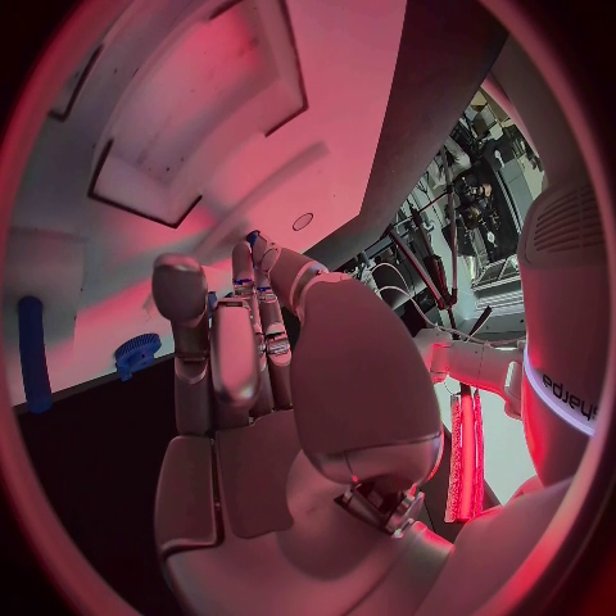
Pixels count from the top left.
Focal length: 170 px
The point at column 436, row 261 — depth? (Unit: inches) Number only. 21.2
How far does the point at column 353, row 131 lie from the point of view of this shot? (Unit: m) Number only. 0.090
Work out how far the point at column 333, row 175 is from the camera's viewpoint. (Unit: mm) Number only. 124
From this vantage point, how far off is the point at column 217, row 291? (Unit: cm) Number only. 18.3
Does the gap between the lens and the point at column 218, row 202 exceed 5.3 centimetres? yes
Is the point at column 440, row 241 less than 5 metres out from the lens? yes
